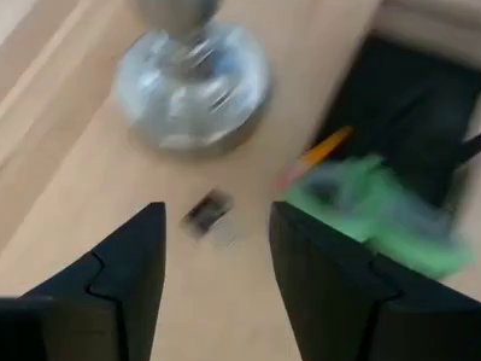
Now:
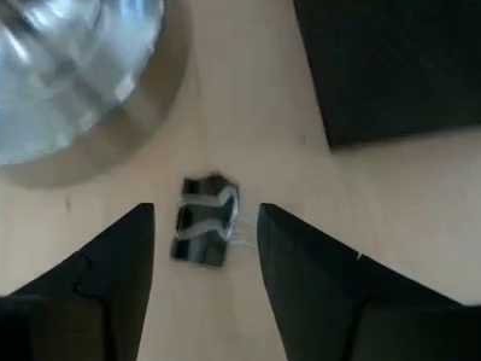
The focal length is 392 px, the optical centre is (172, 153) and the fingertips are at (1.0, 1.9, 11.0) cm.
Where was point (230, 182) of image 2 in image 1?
[230, 200]
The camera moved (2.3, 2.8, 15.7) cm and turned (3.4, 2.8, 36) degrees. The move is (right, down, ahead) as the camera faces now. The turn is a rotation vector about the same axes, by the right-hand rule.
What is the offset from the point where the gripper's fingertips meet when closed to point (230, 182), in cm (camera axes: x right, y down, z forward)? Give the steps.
In image 1: (230, 200)
Lens distortion: too large to triangulate
Depth by eye: about 15.2 cm
Right of the camera = (x - centre x) * depth / focal length = (230 - 172) * 15.2 / 392 = 2.2 cm
Down from the camera = (y - centre y) * depth / focal length = (182 - 153) * 15.2 / 392 = 1.1 cm
From the fingertips = (right, down, depth) - fingertips = (2.2, 1.1, 15.2) - (1.0, 1.9, 11.0) = (1.2, -0.8, 4.2) cm
Between the fingers? no
